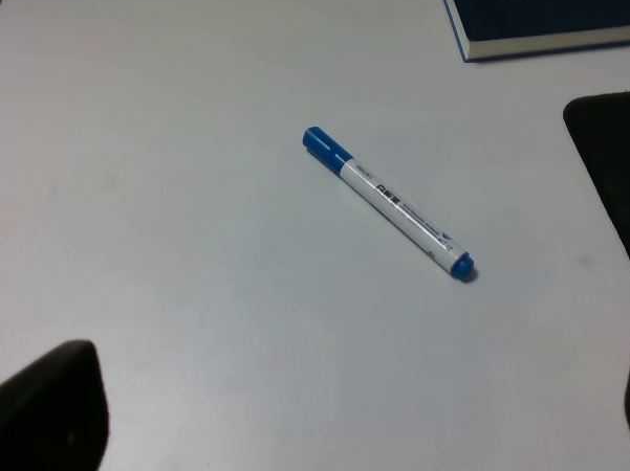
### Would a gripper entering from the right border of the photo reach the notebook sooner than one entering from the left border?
Yes

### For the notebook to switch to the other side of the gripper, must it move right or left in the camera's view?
Left

